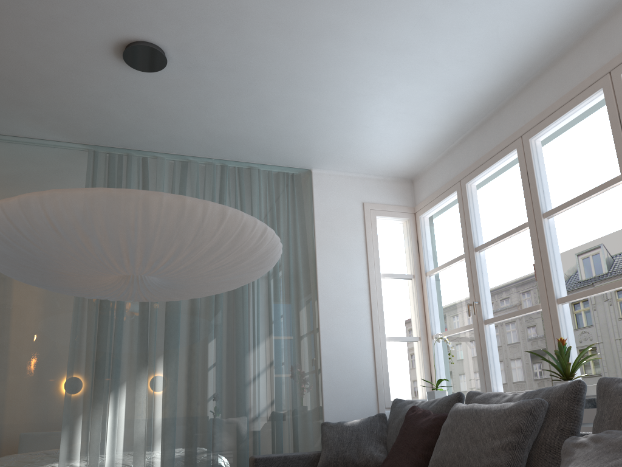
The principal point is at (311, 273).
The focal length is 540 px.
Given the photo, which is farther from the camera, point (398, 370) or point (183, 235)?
point (398, 370)

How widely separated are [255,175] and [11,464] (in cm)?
261

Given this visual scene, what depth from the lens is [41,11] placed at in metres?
2.68

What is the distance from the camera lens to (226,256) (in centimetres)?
242

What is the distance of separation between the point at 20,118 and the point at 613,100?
360 cm

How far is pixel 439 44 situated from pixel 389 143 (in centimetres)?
114

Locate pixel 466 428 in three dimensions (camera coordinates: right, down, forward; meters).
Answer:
(0.74, 0.74, 2.55)

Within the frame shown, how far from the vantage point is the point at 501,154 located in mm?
3650

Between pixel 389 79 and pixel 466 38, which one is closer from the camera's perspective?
pixel 466 38

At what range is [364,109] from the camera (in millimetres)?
3664

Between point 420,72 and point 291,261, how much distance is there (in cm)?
169

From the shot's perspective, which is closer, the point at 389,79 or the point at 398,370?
the point at 389,79

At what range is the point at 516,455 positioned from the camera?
7.25 feet

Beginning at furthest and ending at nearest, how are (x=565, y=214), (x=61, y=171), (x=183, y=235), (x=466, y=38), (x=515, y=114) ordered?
(x=565, y=214), (x=61, y=171), (x=515, y=114), (x=466, y=38), (x=183, y=235)

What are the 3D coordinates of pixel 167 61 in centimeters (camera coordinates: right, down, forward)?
(-82, -122, 309)

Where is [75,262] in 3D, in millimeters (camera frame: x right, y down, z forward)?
(-1002, -49, 2288)

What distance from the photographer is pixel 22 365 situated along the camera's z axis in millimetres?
3440

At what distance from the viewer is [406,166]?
14.9 feet

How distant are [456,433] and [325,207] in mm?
2353

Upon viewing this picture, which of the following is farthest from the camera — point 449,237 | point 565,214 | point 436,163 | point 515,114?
point 449,237

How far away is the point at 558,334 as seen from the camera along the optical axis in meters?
3.10

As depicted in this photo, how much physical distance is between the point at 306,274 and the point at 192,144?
1313 millimetres

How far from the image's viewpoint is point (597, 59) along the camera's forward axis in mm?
2931
